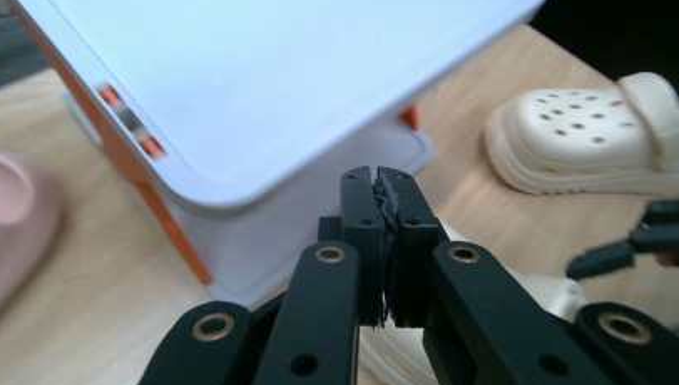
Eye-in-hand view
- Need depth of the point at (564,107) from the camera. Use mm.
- About 340 millimetres.
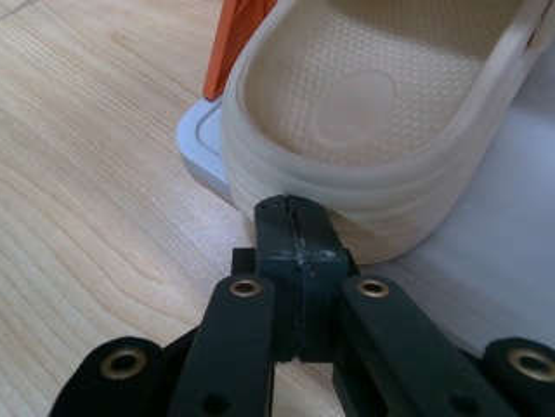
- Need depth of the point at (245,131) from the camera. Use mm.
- About 90 millimetres.
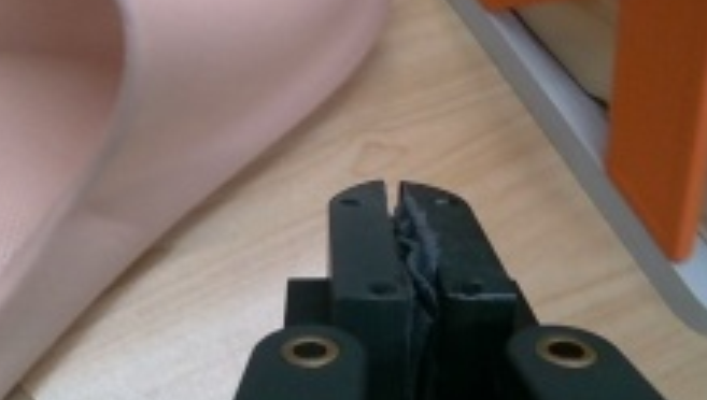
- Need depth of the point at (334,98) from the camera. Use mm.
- About 240 millimetres.
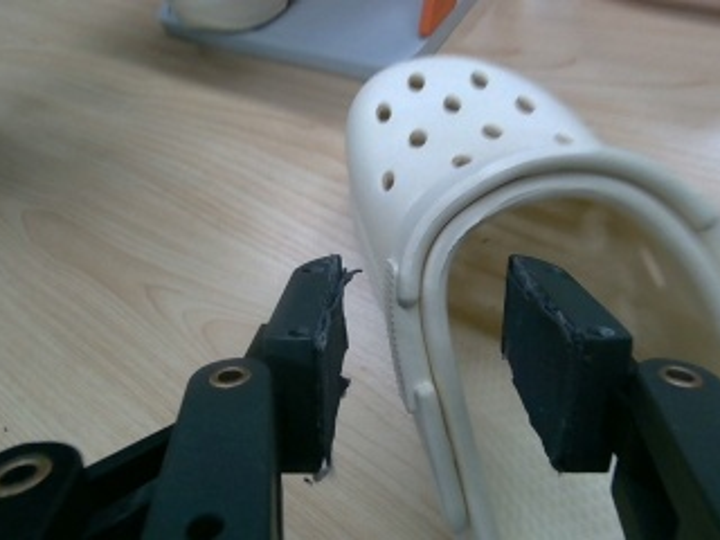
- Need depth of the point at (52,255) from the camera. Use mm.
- About 294 millimetres.
